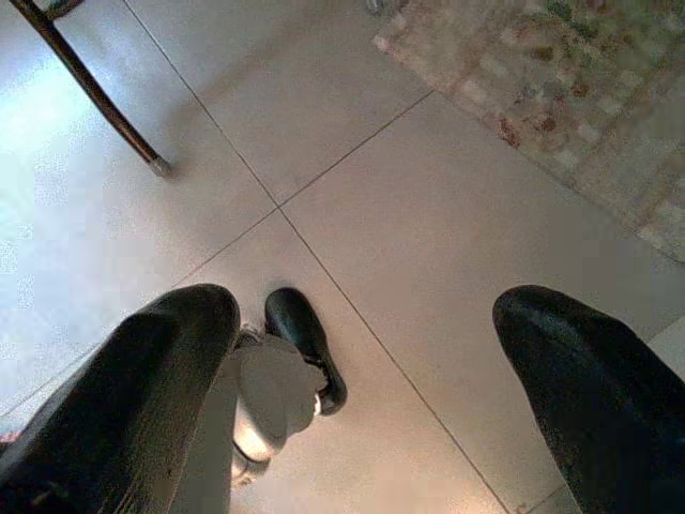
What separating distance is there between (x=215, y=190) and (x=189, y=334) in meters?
0.61

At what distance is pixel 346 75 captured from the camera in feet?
2.17

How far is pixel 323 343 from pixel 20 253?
19.20 inches

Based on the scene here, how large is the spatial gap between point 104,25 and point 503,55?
0.62m

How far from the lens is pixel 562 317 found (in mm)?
78

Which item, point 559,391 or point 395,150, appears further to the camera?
point 395,150

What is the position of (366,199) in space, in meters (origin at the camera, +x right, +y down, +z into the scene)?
(0.035, -0.079, 0.654)

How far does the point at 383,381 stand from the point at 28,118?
68.0cm

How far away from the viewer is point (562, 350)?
76mm

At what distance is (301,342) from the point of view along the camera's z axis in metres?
0.61

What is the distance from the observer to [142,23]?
26.24 inches

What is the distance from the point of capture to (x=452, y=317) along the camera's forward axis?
646 mm

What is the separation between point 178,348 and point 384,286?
0.58 metres

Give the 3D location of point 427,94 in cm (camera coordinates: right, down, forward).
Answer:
(12.9, -24.1, 66.3)

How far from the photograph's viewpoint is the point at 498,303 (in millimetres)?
102

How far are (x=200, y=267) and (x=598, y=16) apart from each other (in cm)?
71.5

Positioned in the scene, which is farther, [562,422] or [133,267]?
[133,267]

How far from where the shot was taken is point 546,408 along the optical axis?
0.08 m

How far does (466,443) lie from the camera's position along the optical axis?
643 millimetres

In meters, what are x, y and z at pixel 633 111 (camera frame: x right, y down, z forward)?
(0.440, -0.214, 0.658)
